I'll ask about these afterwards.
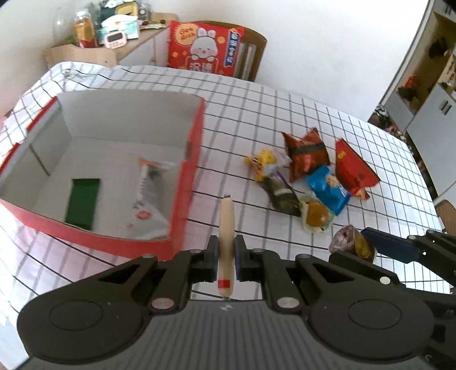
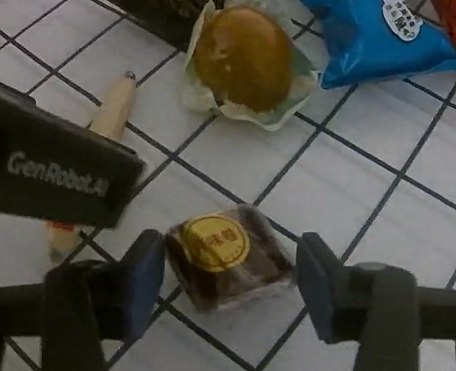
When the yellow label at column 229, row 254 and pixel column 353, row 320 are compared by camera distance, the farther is the yellow label at column 229, row 254.
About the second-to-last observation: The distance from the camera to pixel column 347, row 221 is 32 centimeters.
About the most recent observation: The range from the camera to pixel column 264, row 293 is 14 centimeters.
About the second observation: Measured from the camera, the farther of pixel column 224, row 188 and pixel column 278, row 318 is pixel column 224, row 188.
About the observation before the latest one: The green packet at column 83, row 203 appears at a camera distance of 26 centimeters.
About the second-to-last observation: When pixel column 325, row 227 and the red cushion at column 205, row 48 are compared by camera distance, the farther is the red cushion at column 205, row 48.
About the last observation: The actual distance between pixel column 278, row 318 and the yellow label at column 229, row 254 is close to 4 centimeters.
